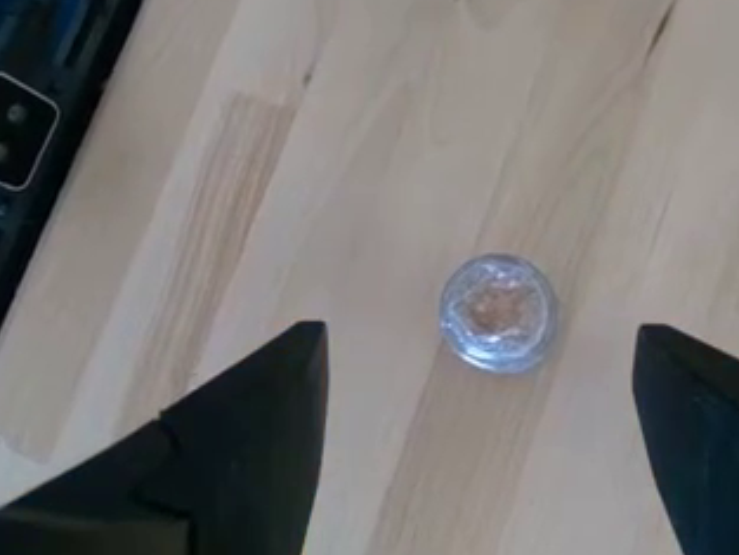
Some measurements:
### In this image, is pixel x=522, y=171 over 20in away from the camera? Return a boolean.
false

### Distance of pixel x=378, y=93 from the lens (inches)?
13.1in

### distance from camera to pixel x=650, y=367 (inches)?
3.9in

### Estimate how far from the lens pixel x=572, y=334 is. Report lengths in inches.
11.9in

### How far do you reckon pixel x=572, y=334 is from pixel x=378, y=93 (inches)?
5.2in

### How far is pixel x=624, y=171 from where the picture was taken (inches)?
12.0in

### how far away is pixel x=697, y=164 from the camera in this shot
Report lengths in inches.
11.7in

